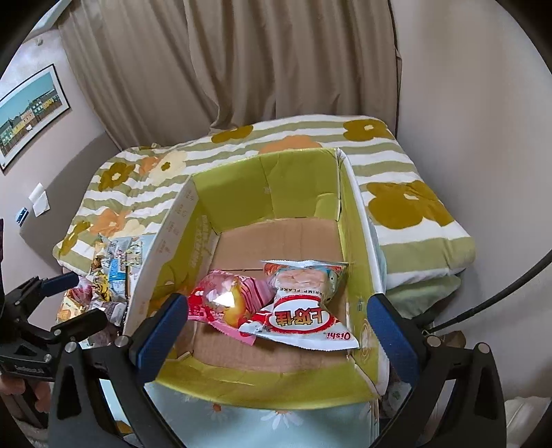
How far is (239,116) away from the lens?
1103 mm

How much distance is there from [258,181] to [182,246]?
146 mm

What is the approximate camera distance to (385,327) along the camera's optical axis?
0.278 ft

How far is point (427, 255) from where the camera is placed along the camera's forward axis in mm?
365

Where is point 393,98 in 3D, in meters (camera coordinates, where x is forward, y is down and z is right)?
(0.825, -0.733, 0.625)

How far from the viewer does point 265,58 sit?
84.0 centimetres

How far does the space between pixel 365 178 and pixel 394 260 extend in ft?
1.025

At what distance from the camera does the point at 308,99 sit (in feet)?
3.261

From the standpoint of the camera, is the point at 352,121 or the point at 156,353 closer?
the point at 156,353

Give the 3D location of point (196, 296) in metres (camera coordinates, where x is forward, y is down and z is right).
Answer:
(0.223, 0.069, -0.091)

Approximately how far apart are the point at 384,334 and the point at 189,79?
1.364m

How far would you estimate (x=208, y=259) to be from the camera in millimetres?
316

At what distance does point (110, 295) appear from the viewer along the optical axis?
0.903 feet

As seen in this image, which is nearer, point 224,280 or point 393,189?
point 224,280

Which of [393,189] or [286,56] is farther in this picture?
[286,56]

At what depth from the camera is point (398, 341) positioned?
2.80 inches

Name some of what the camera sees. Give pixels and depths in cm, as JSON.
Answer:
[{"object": "pink snack bag", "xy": [220, 300], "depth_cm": 20.9}]

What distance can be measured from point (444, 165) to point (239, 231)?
0.784 metres
